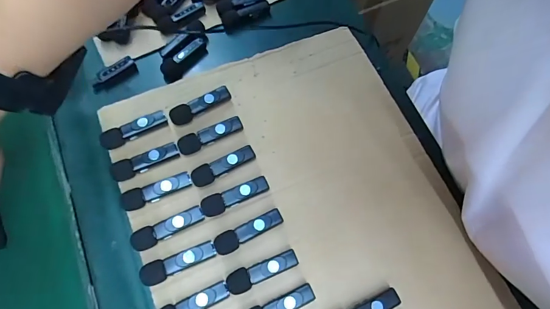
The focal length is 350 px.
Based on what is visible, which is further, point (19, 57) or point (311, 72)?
point (311, 72)

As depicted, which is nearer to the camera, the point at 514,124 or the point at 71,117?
the point at 514,124

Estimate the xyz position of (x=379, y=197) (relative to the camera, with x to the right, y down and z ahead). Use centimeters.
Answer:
(10.1, 4.2, 33.4)

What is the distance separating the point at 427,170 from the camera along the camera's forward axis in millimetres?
355

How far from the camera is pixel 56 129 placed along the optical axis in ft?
1.314

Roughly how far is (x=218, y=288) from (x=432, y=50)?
1253mm

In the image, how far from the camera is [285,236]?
0.326 metres

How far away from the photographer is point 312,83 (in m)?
0.383

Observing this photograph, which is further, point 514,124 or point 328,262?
point 328,262

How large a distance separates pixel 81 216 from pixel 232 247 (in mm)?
181

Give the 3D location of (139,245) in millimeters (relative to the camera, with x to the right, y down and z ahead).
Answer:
(-121, 81, 307)

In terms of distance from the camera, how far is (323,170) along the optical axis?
1.135 ft

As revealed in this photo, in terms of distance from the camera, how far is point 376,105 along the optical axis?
373 mm

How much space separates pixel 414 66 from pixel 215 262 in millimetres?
1153

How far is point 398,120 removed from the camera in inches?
14.41

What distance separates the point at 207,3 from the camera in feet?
1.500

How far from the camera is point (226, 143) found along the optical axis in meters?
0.351

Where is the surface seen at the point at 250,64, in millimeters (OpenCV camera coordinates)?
(-27, -101, 384)

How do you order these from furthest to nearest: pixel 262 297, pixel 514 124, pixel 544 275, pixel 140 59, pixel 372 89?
pixel 140 59, pixel 372 89, pixel 262 297, pixel 544 275, pixel 514 124

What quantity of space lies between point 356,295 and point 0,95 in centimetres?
31.9

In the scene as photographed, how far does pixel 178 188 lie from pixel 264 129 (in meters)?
0.104

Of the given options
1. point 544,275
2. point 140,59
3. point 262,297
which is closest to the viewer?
point 544,275

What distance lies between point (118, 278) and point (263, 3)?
0.370m
